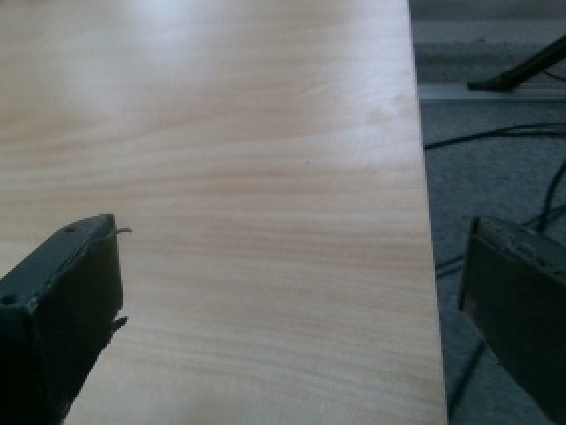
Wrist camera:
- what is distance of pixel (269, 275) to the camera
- 142 mm
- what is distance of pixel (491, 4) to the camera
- 1633 mm
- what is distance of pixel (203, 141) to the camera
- 193 mm
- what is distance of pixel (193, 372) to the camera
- 121 mm
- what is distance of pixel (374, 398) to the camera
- 114 mm
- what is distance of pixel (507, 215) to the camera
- 982 mm
